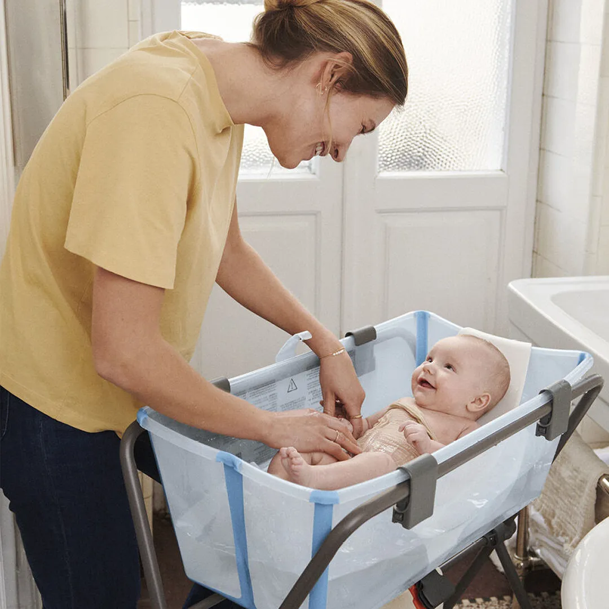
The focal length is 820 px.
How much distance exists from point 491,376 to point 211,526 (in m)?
0.65

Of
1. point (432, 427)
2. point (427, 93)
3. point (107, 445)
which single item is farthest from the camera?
point (427, 93)

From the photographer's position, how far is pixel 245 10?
2.30m

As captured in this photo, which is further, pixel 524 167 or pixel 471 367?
pixel 524 167

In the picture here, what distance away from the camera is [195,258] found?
1099 mm

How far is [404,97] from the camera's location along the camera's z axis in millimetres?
1126

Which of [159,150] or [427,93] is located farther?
[427,93]

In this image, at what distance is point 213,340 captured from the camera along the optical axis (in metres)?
2.47

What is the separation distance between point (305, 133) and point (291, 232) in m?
1.33

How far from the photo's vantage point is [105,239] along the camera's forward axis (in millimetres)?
939

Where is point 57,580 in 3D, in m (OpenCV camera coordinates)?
(-0.37, 0.41, 1.23)

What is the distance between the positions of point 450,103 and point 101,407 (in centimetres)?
167

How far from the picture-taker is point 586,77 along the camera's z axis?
2.22 m

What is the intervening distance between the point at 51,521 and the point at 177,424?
24 cm

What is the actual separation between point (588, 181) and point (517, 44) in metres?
0.50

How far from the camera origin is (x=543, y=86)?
249cm

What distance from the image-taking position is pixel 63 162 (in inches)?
41.1

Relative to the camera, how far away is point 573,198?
2322 millimetres

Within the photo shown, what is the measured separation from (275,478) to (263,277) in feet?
1.72

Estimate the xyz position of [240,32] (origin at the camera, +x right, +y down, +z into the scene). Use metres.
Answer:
(-0.18, -0.77, 2.32)

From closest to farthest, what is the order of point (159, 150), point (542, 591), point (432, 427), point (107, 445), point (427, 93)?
1. point (159, 150)
2. point (107, 445)
3. point (432, 427)
4. point (542, 591)
5. point (427, 93)

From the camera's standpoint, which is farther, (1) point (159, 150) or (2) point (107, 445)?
(2) point (107, 445)

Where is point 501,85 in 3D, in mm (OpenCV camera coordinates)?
(597, -666, 2492)
